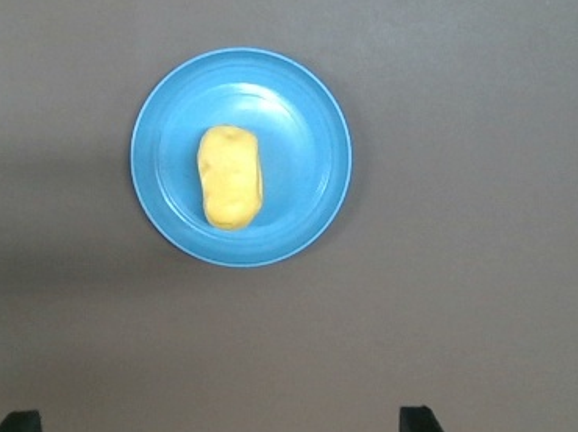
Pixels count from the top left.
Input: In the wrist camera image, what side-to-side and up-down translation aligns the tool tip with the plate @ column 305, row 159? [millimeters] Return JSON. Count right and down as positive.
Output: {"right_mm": 55, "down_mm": -50}
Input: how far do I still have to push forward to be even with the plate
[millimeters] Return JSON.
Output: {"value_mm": 398}
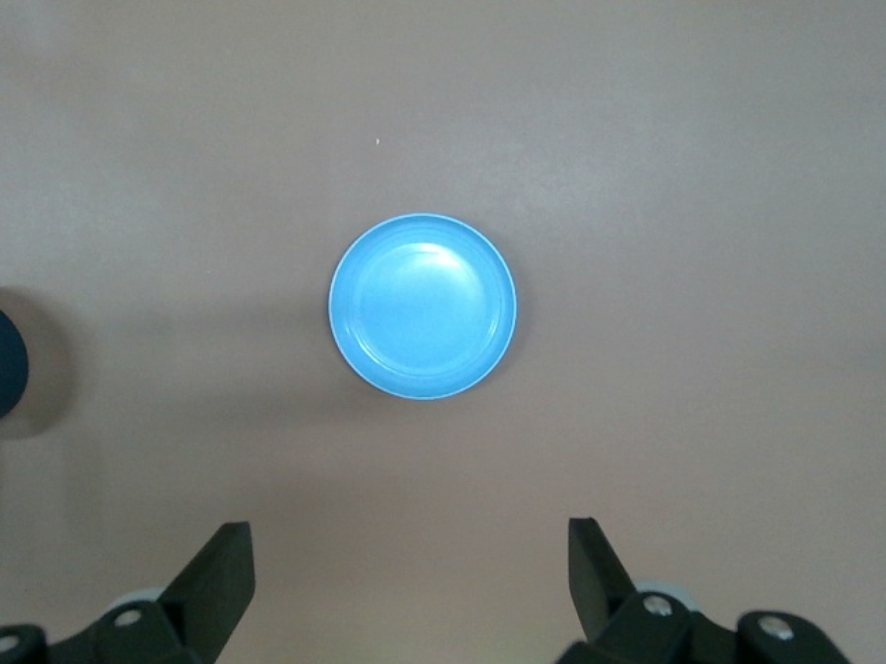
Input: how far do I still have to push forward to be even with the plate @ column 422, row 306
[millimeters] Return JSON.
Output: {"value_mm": 421}
